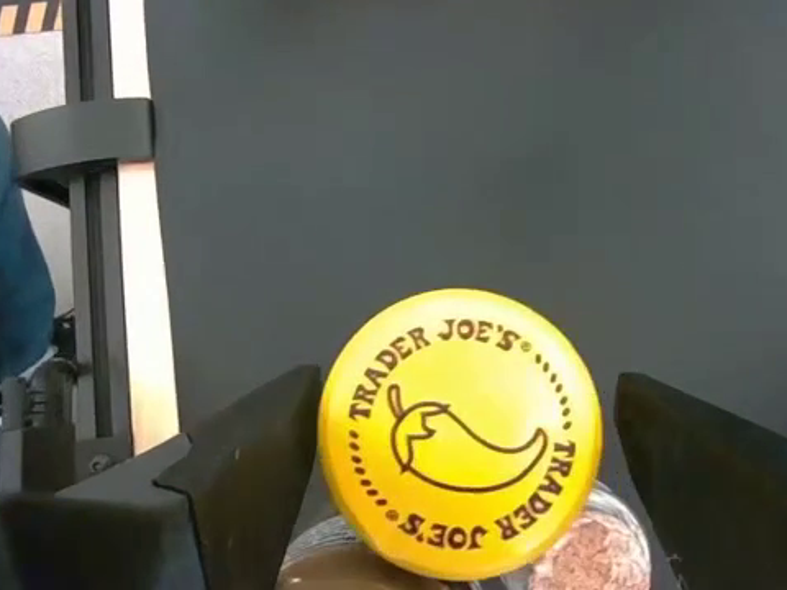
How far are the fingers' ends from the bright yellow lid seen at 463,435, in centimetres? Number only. 2.5
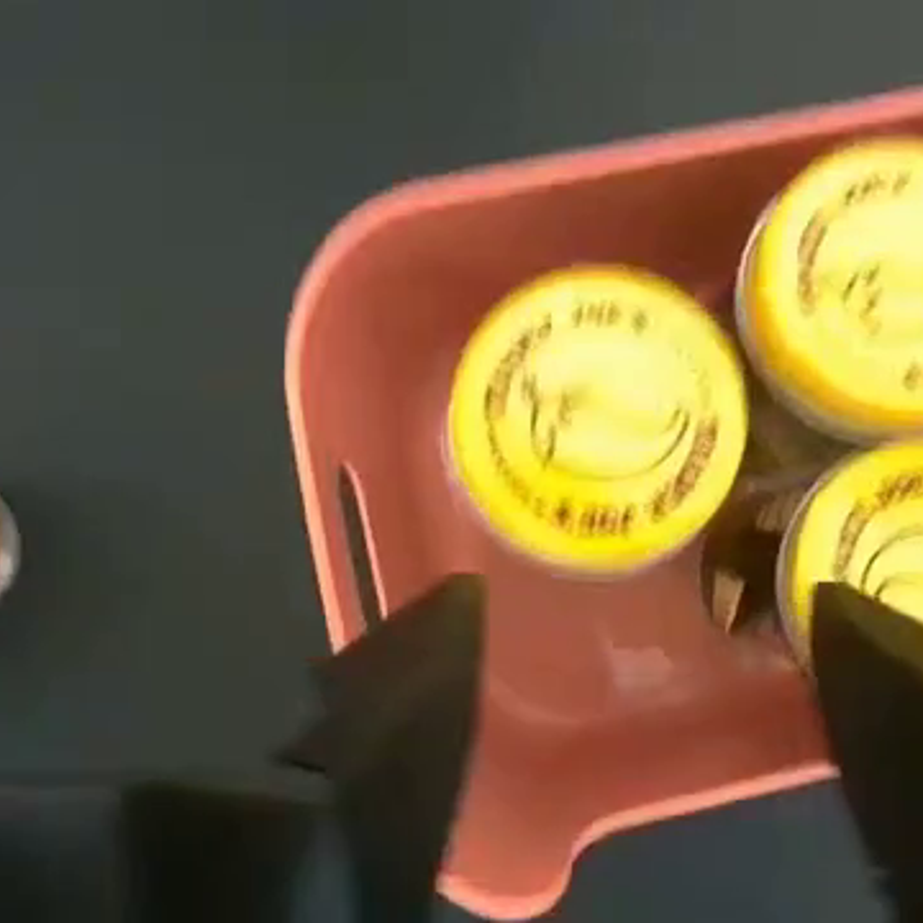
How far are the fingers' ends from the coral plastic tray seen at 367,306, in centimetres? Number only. 10.4
